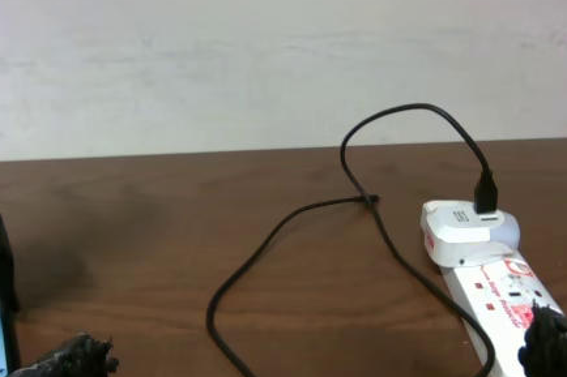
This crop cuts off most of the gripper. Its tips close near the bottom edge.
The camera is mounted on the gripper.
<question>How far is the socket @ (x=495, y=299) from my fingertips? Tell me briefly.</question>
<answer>approx 25.0 cm</answer>
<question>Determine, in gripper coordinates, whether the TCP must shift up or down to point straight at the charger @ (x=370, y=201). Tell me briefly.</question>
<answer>Move the gripper down.</answer>
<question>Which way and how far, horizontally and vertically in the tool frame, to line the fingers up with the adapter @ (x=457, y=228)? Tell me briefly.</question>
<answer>It's 12.2 cm right and 8.0 cm down.</answer>
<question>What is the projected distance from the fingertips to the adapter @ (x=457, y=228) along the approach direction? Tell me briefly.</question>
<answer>Around 22.0 cm to go.</answer>
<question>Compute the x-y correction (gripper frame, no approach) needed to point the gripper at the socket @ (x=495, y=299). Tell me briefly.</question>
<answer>Shift 13.9 cm right and 11.3 cm down.</answer>
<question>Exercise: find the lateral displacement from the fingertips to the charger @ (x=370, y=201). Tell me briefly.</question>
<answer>Approximately 7.8 cm right.</answer>
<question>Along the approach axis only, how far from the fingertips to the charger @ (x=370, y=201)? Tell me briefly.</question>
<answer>About 36.2 cm along the axis.</answer>
